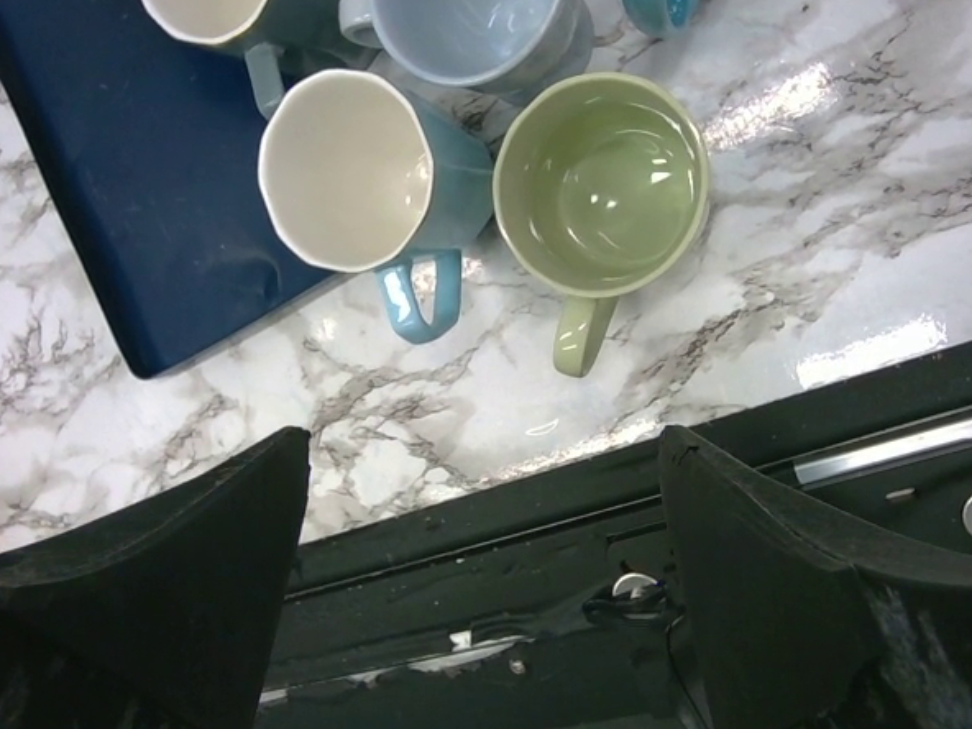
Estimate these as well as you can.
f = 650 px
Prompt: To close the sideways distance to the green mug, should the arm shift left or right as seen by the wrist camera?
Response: right

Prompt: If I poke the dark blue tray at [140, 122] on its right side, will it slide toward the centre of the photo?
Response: no

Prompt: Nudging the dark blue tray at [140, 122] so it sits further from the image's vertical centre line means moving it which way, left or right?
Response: left

